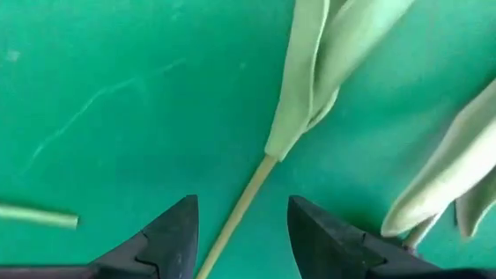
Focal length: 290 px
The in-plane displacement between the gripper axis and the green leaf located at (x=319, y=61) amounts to 1.9cm to the right and 5.4cm up.
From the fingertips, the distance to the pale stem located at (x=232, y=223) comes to 2.0cm.
